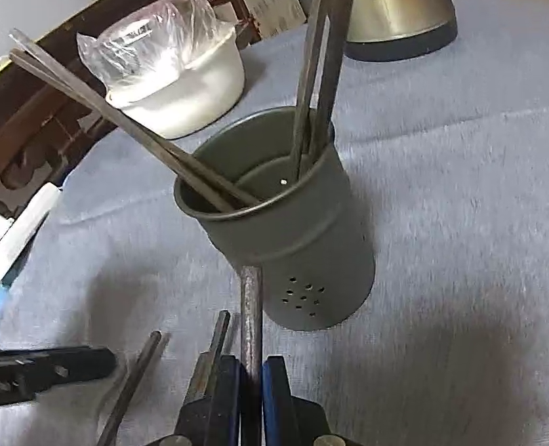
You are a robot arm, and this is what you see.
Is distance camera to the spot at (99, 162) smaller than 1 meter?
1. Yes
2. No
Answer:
1
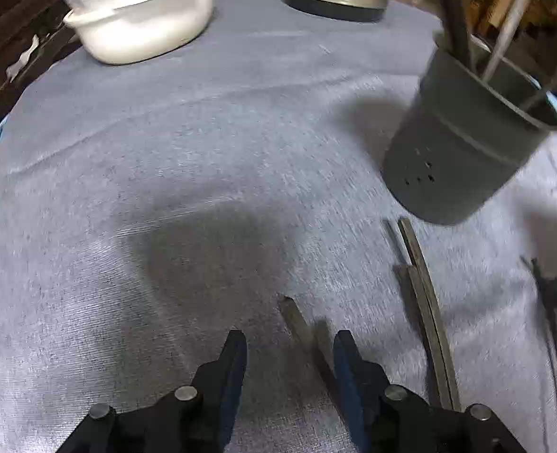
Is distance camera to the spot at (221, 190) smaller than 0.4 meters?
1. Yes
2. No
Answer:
1
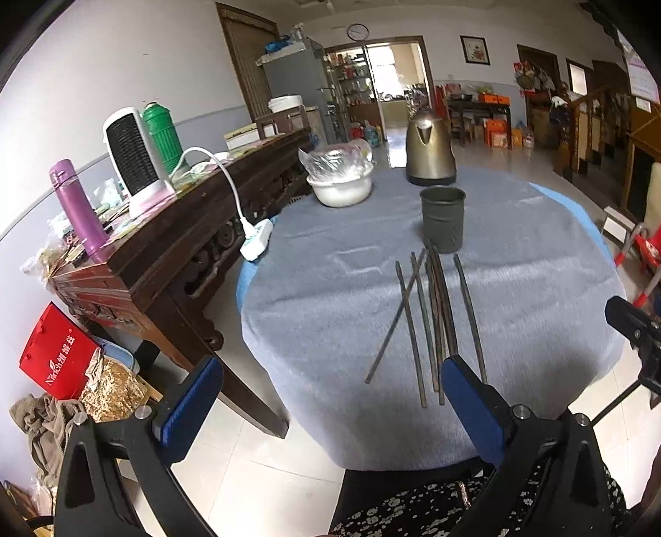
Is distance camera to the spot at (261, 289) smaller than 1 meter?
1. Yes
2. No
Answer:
1
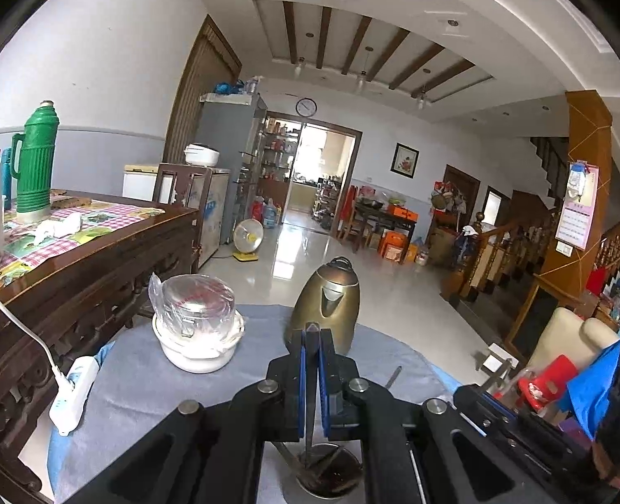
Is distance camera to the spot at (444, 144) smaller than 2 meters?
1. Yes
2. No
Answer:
2
